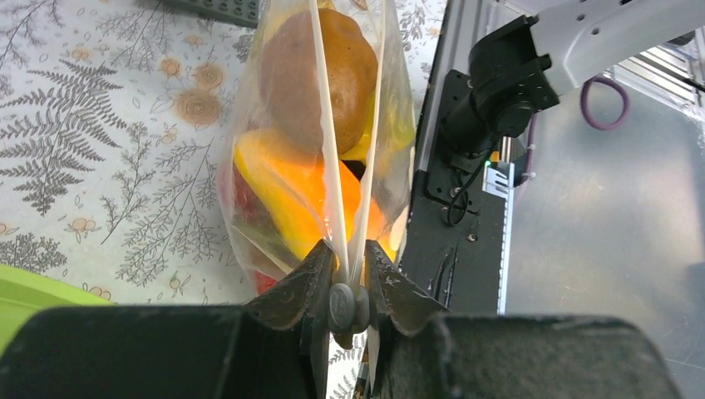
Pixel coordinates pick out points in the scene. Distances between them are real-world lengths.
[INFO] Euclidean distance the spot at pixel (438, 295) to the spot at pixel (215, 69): 34 cm
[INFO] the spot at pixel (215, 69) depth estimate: 39 cm
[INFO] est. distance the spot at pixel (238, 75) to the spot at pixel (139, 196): 17 cm
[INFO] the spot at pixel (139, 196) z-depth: 32 cm
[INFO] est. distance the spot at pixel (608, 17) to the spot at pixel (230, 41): 37 cm
